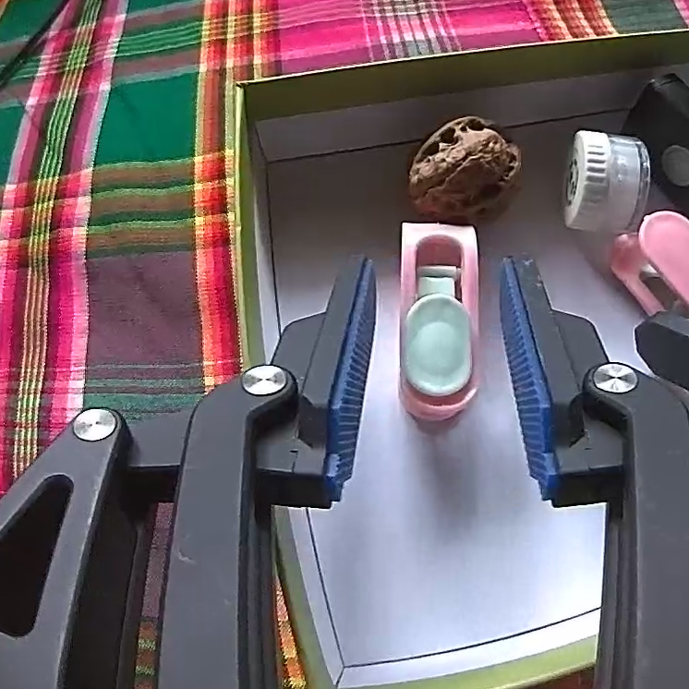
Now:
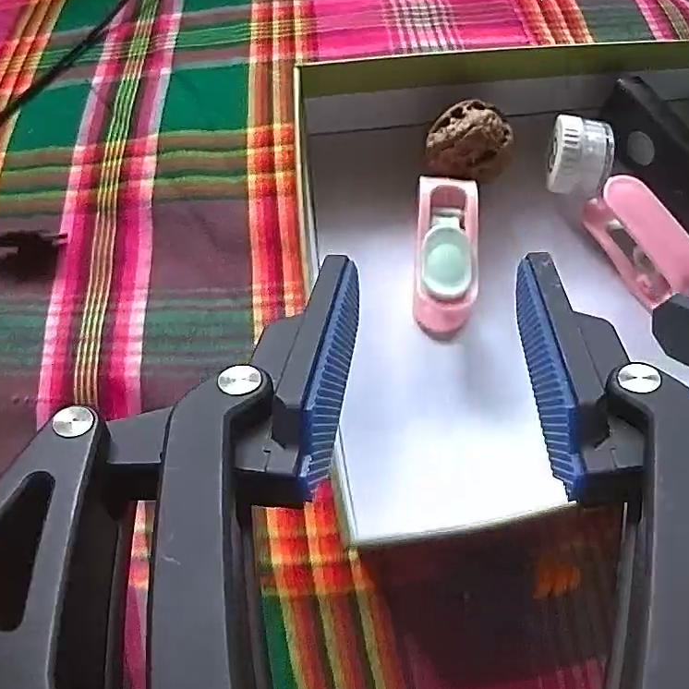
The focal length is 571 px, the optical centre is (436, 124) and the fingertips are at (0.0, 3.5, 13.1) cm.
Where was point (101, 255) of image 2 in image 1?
[34, 320]
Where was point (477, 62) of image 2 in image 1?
[475, 64]
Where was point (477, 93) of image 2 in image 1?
[474, 105]
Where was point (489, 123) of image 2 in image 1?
[490, 149]
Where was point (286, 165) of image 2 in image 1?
[239, 204]
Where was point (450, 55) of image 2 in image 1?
[441, 59]
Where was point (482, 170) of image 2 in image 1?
[482, 210]
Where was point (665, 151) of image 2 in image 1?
out of view
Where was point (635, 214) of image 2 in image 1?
[678, 260]
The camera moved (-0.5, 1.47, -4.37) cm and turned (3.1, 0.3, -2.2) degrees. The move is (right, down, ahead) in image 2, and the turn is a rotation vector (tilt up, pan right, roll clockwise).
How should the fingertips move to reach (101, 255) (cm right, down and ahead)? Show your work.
In image 1: (34, 320)
Lens distortion: too large to triangulate
Estimated depth ~ 17.1 cm
Right of the camera ~ -11.7 cm
Down from the camera ~ 4.6 cm
Offset = (right, down, depth) - fingertips = (-11.7, 4.6, 17.1) - (0.0, 3.5, 13.1) = (-11.7, 1.1, 4.0) cm
Between the fingers? no
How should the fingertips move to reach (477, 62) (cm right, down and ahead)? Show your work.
In image 1: (475, 64)
Lens distortion: small
With the camera's turn undone = (475, 64) rotated by (-3.1, -0.3, 2.2) degrees = (474, 97)
Disparity in y = 97 - 62 = 35 px
Pixels from centre = 97 - 124 = -27 px
Depth = (focal length * move down - pixels from centre * move ahead) / disparity = (571 * 1.47 - (-27) * (-4.37)) / 35 = (839.37 - 117.99) / 35 = 721.38 / 35 = 20.6 cm
Right of the camera = (x - centre x) * depth / focal length = (477 - 436) * 20.6 / 571 = 1.5 cm
Down from the camera = (y - centre y) * depth / focal length = (62 - 124) * 20.6 / 571 = -2.2 cm
Offset = (right, down, depth) - fingertips = (1.5, -2.2, 20.6) - (0.0, 3.5, 13.1) = (1.5, -5.7, 7.5) cm
Between the fingers? no
